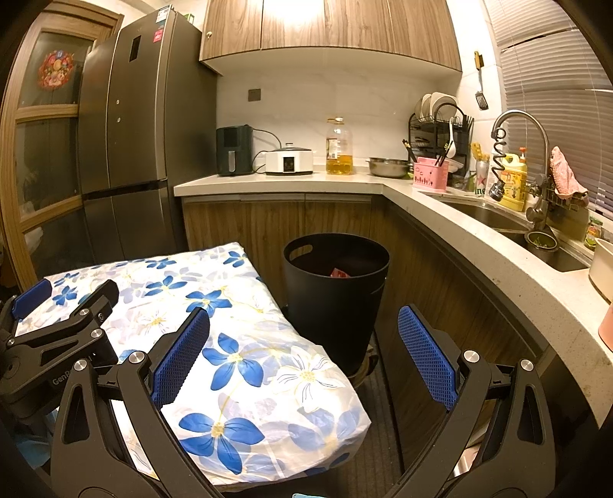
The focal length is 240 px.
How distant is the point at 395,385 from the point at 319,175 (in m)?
1.04

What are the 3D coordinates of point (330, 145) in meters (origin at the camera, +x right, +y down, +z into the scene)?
(0.151, -0.545, 1.212)

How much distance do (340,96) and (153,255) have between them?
1447 mm

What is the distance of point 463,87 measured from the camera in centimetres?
87.9

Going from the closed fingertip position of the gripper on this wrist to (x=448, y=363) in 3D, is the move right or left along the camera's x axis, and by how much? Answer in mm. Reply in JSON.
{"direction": "right", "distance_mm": 55}

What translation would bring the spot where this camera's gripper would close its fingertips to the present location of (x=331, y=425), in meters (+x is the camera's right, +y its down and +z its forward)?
(0.031, 0.176, 0.081)

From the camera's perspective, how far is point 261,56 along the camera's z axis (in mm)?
987

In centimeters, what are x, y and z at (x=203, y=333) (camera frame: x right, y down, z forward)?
(-5.1, 4.6, 10.4)

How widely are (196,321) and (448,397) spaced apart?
0.11m

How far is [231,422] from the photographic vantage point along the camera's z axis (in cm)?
20.8

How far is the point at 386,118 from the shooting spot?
131.3 centimetres

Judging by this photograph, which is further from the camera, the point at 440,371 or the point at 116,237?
the point at 116,237

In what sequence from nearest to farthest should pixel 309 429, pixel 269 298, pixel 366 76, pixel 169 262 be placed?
pixel 309 429 → pixel 269 298 → pixel 169 262 → pixel 366 76

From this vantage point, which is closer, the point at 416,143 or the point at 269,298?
the point at 269,298

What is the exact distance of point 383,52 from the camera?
0.87 m

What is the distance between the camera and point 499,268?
0.822 feet

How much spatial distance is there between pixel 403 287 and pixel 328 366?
542 millimetres

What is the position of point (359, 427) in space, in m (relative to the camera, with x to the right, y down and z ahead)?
(0.066, 0.218, 0.207)

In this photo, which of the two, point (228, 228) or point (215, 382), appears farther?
point (228, 228)

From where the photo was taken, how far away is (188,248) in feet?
3.73

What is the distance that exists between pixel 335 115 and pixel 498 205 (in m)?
1.10

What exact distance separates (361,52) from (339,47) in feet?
0.42

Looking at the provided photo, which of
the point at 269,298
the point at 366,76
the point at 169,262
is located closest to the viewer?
the point at 269,298

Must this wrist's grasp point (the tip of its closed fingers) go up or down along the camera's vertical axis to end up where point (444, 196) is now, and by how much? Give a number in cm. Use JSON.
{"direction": "up", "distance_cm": 22.6}

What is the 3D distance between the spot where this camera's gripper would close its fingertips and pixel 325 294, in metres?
0.27

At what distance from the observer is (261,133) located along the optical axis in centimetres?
139.2

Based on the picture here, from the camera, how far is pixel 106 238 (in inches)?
38.58
